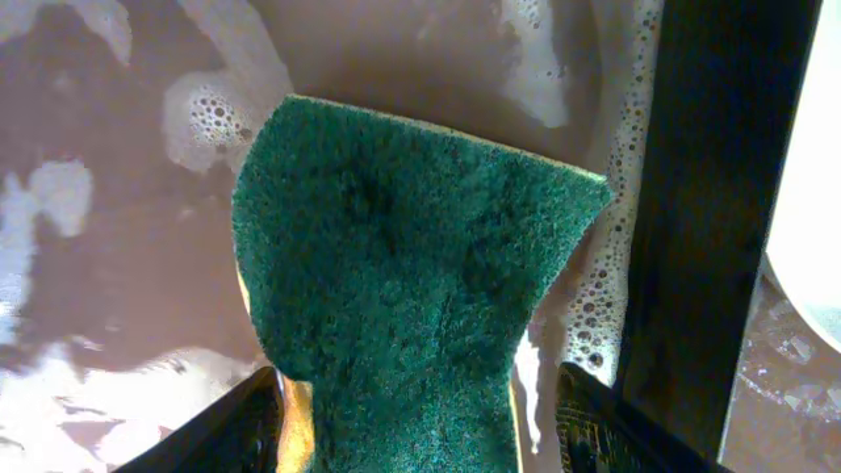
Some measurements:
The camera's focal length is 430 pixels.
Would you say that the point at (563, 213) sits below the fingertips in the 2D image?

No.

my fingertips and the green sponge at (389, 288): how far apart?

Estimated at 2.5 cm.

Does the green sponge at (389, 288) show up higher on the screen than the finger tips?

Yes.

